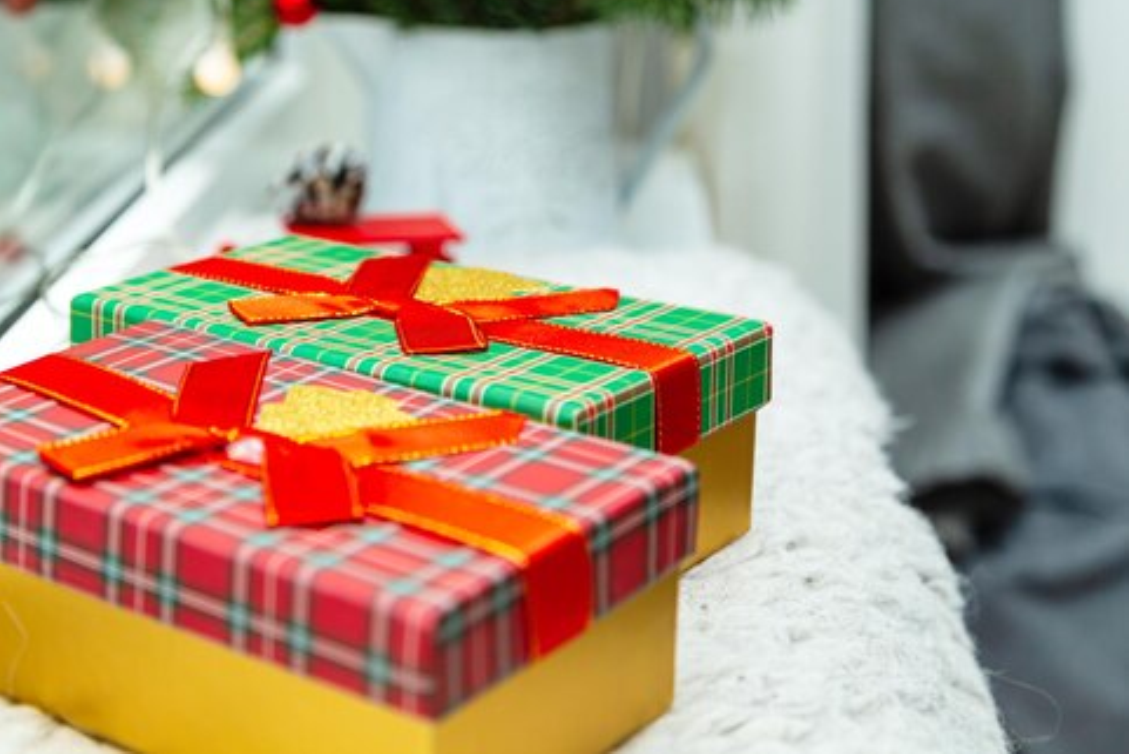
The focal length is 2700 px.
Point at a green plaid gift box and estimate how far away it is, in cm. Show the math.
Pixel: (468, 369)
Edge pixels: (83, 294), (768, 388)
Apparent size = √((768 − 83)² + (388 − 294)²) = 691 px
Real size ≈ 19.7 cm
Depth = focal length × real size ÷ apparent size = 2700 × 19.7 ÷ 691 = 77.0 cm
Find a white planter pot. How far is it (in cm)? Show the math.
Pixel: (489, 120)
Edge pixels: (306, 59), (630, 167)
Apparent size = √((630 − 306)² + (167 − 59)²) = 342 px
Real size ≈ 13.6 cm
Depth = focal length × real size ÷ apparent size = 2700 × 13.6 ÷ 342 = 107.4 cm
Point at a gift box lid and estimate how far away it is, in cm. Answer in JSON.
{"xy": [259, 569], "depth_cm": 64.1}
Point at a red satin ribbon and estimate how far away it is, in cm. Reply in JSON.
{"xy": [322, 470], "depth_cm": 67.3}
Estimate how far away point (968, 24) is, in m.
1.455
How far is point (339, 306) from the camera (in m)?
0.796
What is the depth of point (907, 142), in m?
1.457
